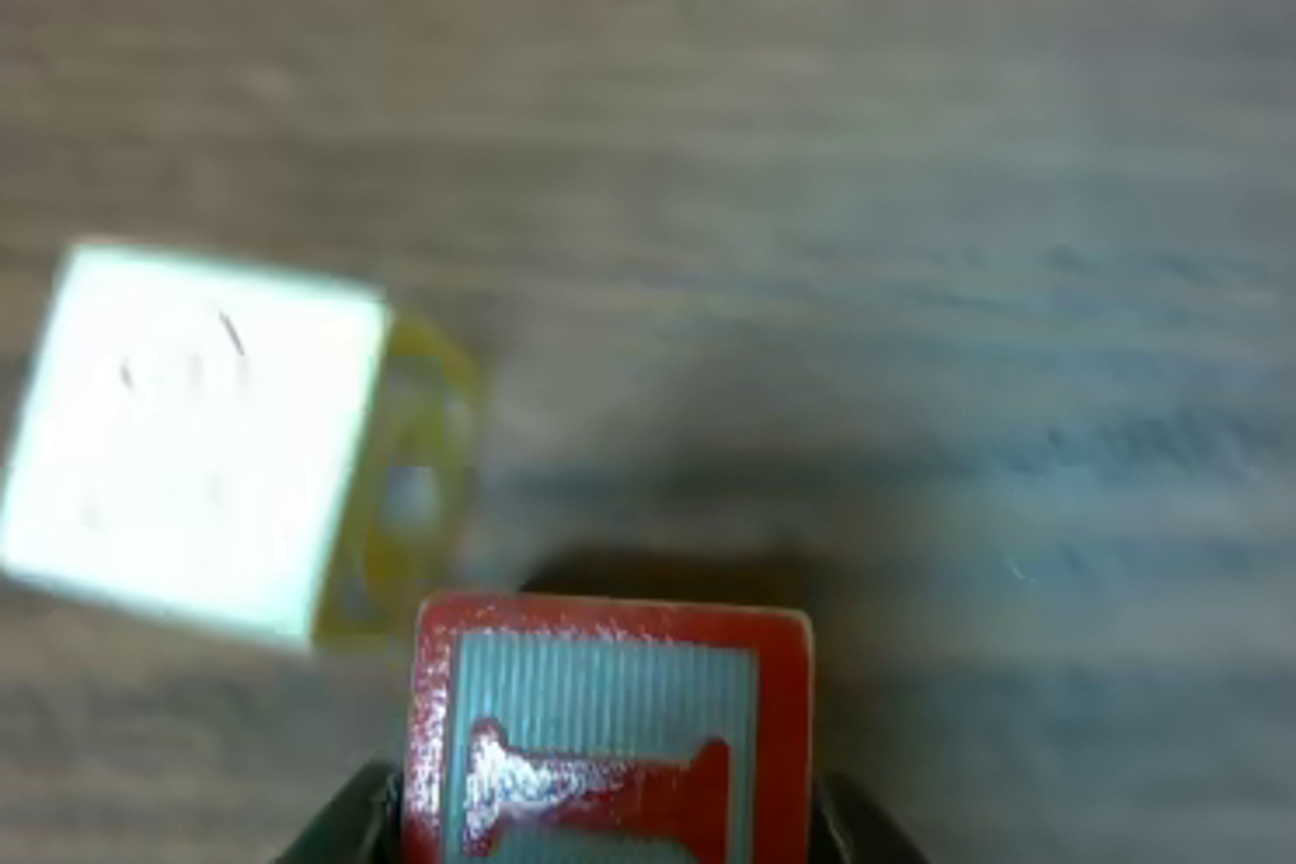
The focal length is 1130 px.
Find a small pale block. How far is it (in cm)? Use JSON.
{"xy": [249, 409], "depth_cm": 9.3}
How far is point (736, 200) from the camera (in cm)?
12.0
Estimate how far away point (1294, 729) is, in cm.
10.2
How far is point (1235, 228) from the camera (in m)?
0.110
